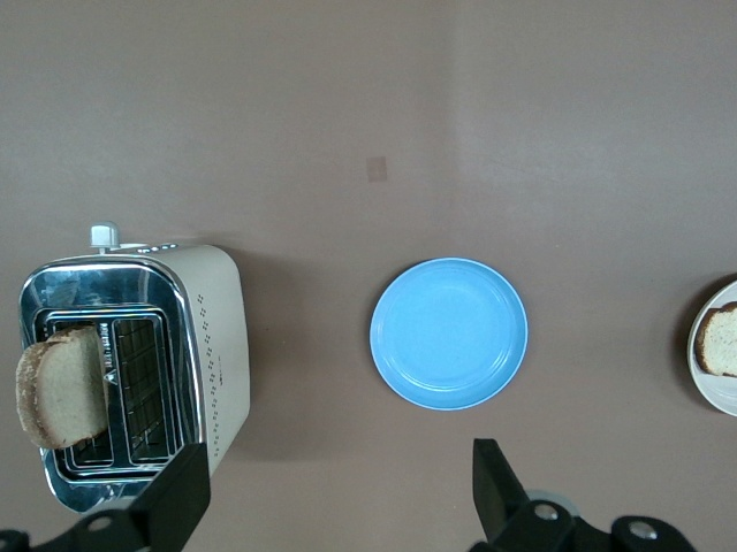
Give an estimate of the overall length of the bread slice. About 3.9 inches
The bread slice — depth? About 14.6 inches
